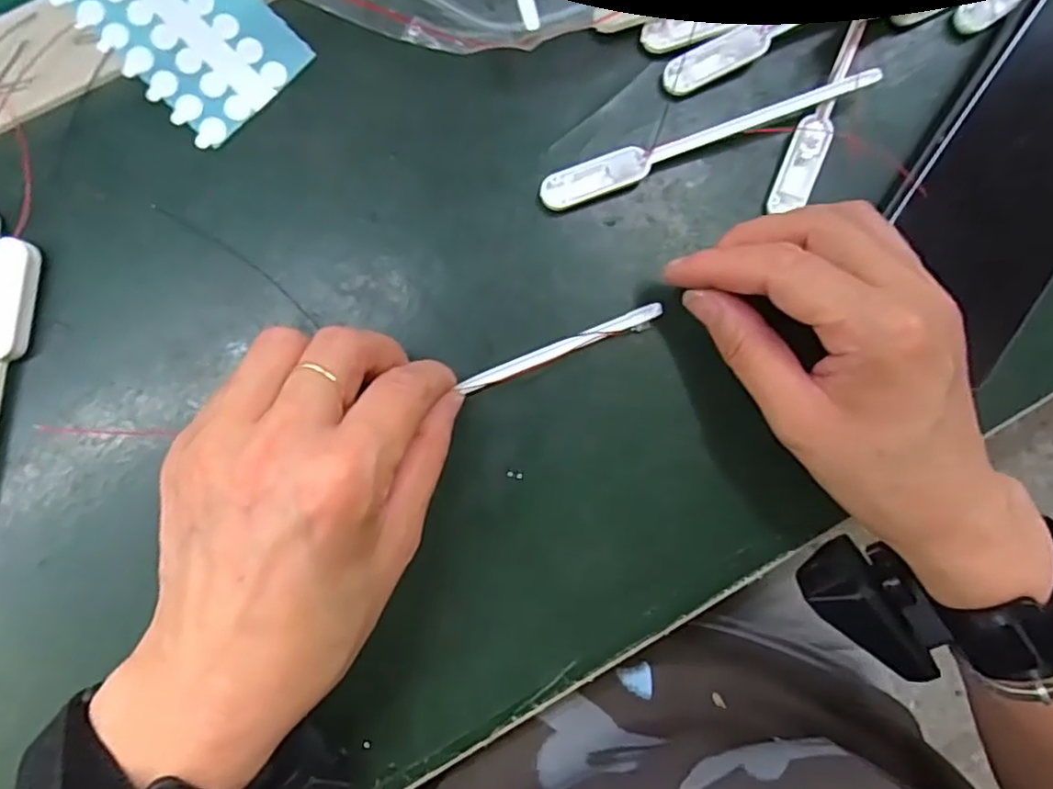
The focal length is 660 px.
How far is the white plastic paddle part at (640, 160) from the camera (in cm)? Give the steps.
Endpoints: (538, 198), (880, 71)
True size ≈ 14.9 cm
Size in the image = √((880 − 538)² + (198 − 71)²) = 365 px
Distance from the camera = focal length × true size ÷ size in the image = 660 × 14.9 ÷ 365 = 26.9 cm
